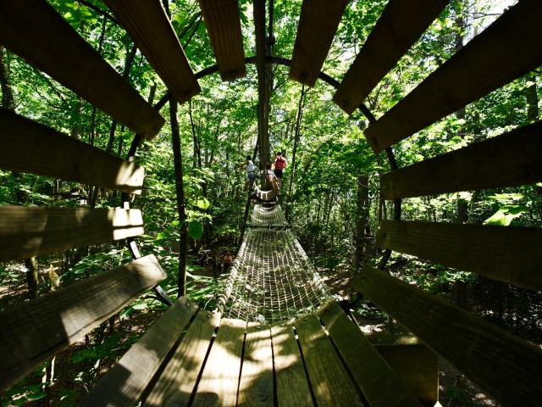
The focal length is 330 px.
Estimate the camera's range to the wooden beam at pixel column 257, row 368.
66.0 inches.
